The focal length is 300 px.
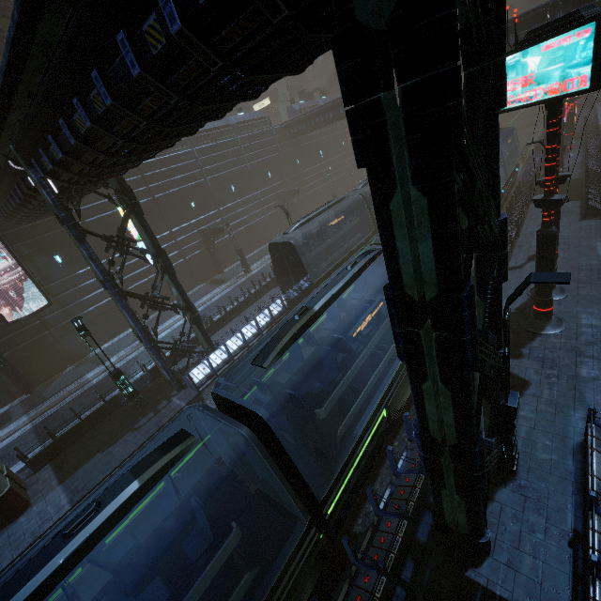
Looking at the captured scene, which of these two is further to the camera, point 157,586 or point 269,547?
point 269,547

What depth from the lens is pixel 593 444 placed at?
7133mm

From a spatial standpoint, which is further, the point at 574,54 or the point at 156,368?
the point at 156,368

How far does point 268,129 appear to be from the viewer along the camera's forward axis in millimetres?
36156

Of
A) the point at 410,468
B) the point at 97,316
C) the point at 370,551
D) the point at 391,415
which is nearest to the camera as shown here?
the point at 370,551

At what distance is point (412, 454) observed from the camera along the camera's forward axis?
8.61 meters

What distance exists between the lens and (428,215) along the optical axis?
3428 mm

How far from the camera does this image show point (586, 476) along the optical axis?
275 inches

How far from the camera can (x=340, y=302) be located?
33.7 feet

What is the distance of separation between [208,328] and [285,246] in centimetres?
789

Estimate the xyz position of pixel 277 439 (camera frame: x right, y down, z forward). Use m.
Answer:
(-0.46, 2.79, 6.02)

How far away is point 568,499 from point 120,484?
9.53 meters

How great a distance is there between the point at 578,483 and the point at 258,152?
37.3 metres

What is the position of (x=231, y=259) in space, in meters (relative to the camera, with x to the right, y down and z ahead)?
(-7.72, -4.57, 33.59)

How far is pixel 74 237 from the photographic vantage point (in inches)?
467

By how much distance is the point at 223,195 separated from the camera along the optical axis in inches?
1271

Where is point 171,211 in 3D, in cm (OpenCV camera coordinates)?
(-1212, -833, 2820)

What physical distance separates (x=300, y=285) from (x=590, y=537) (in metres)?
13.8

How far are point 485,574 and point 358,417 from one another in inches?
164

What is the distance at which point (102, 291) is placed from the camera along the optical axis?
79.6 feet

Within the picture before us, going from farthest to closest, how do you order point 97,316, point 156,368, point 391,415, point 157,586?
1. point 97,316
2. point 156,368
3. point 391,415
4. point 157,586

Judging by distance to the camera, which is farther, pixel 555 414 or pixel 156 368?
pixel 156 368

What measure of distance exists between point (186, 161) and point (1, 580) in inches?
1168
